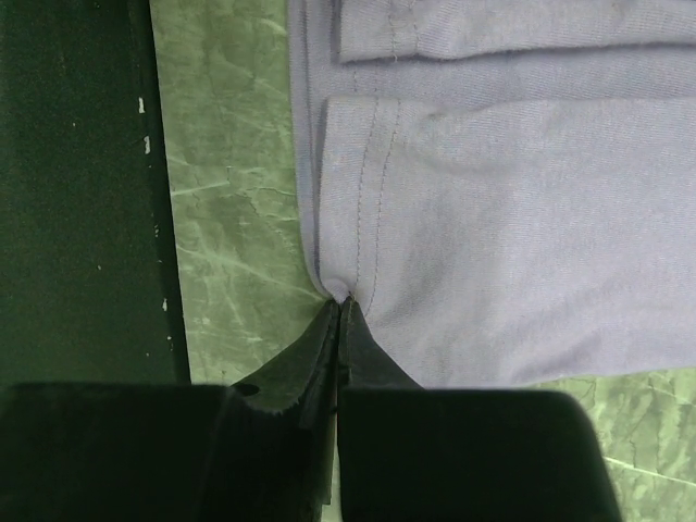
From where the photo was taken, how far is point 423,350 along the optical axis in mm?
162

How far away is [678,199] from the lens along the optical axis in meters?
0.146

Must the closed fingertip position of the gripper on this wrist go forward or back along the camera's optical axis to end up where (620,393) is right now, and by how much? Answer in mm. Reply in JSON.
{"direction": "forward", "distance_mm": 32}

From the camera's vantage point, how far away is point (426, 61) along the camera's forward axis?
0.413ft

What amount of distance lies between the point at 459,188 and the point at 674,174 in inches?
2.90

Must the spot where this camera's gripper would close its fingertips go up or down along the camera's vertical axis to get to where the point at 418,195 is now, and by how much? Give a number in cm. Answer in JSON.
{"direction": "up", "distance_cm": 3.9}

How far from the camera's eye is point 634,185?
143mm

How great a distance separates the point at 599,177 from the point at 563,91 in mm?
32

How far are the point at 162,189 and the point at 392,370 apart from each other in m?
0.091

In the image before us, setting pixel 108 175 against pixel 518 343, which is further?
pixel 518 343

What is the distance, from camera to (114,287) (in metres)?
0.139

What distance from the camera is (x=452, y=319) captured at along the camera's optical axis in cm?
15.8

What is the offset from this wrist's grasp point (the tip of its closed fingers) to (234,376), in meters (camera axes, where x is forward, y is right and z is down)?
(0.010, -0.040, 0.026)

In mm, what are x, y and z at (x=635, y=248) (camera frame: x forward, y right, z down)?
(152, 100, -4)

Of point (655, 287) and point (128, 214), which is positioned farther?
point (655, 287)

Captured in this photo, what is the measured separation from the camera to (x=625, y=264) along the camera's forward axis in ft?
0.504

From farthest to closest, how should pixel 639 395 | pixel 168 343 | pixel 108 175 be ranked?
1. pixel 639 395
2. pixel 168 343
3. pixel 108 175

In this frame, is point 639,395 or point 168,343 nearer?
point 168,343

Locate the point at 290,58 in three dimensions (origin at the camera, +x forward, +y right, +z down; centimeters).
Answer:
(12.1, -1.9, -5.7)

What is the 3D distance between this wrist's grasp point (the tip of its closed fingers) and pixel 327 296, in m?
0.007

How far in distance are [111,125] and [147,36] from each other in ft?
0.088

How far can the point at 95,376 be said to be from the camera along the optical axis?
15.0cm

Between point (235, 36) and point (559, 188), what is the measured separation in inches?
4.38

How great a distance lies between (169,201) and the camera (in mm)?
133

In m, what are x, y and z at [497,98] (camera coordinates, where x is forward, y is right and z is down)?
(0.132, 0.044, -0.050)

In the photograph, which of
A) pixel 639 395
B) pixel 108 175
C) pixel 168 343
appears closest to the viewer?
pixel 108 175
